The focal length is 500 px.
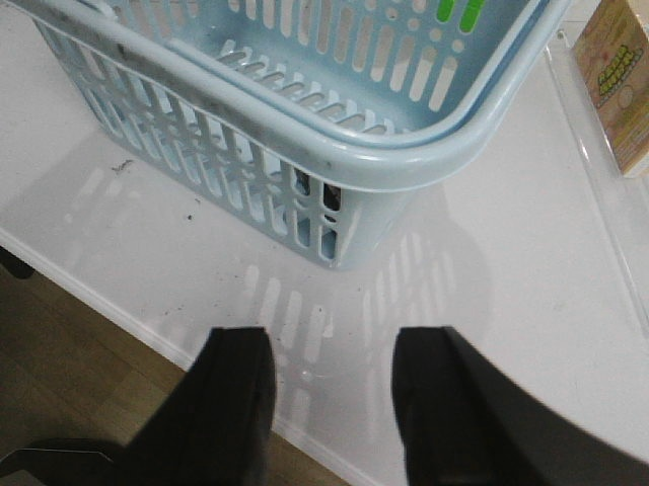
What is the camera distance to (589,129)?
0.46 meters

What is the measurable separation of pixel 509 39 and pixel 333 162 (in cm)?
11.3

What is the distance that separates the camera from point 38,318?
1.11 m

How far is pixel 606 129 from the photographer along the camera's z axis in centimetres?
44.4

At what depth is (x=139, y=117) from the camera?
339 millimetres

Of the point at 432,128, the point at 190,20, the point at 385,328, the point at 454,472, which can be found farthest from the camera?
the point at 190,20

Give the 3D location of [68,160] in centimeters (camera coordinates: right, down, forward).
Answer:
(-20.6, -5.8, 40.9)

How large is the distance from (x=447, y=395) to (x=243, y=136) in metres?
0.16

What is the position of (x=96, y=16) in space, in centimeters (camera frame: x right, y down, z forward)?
(-10.2, -9.7, 22.8)

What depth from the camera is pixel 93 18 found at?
22.8 cm

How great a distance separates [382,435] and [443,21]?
0.29 metres

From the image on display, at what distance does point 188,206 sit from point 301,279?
10.9cm

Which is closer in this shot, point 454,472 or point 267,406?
point 454,472

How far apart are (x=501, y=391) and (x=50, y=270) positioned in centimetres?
36.1

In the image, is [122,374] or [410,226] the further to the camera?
[122,374]

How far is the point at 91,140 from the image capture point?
0.42 metres

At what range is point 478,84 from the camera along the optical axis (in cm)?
22.4

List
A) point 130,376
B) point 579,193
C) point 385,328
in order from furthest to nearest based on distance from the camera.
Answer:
1. point 130,376
2. point 579,193
3. point 385,328

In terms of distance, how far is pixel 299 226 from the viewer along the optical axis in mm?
340

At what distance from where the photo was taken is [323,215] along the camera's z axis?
0.970ft

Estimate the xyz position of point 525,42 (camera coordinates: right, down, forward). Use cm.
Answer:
(9.7, -9.0, 23.9)

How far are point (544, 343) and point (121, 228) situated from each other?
1.065 feet

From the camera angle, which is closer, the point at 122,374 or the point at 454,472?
the point at 454,472
